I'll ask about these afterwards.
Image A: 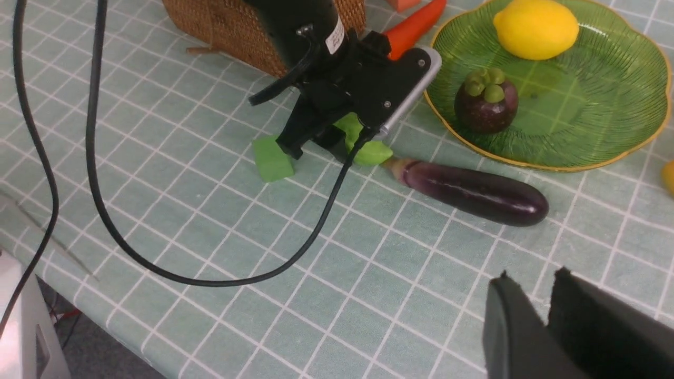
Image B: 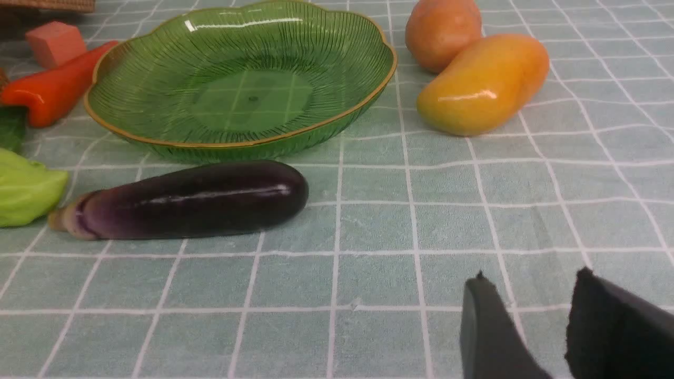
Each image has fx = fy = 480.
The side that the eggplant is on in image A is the right.
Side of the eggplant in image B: left.
